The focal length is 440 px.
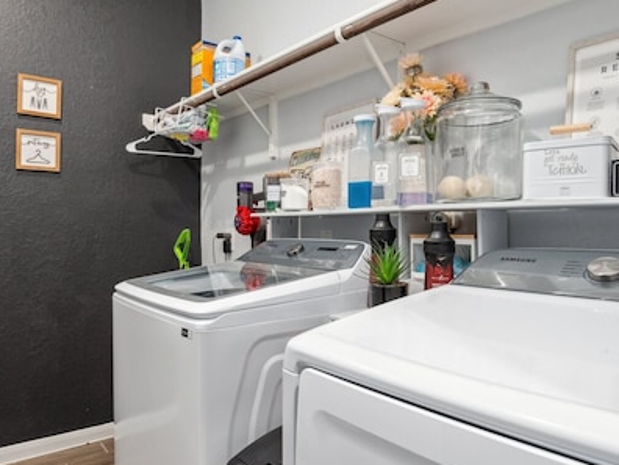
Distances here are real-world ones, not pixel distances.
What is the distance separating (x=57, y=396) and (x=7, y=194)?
43.8 inches

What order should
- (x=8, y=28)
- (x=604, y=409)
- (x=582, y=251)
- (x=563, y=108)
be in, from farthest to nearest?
(x=8, y=28) > (x=563, y=108) > (x=582, y=251) > (x=604, y=409)

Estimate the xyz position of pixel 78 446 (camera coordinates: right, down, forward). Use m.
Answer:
(-1.28, 1.18, 2.43)

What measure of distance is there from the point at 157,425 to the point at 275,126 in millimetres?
1533

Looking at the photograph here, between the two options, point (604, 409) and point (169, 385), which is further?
point (169, 385)

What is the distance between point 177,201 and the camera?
9.17ft

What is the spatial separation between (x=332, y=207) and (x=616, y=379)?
1.15m

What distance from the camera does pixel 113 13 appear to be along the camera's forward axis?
2566 mm

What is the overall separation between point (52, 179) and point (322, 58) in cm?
164

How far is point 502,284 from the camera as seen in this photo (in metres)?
1.02

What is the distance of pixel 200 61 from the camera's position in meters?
2.36

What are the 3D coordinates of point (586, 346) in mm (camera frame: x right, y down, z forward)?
(427, 176, 682)

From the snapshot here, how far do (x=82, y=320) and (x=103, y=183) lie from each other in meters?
0.78

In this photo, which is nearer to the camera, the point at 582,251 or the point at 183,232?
the point at 582,251

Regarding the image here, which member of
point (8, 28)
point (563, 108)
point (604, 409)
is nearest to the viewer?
point (604, 409)

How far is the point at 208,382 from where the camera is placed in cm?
106

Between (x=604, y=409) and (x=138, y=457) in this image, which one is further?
(x=138, y=457)

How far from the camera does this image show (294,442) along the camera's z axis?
2.51ft

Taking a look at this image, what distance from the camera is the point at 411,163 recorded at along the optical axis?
134 cm

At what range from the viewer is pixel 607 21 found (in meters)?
1.15

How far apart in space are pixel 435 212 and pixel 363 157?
33 cm

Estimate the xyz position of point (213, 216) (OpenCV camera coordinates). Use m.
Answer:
(-0.61, -0.10, 2.79)

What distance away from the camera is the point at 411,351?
699 mm
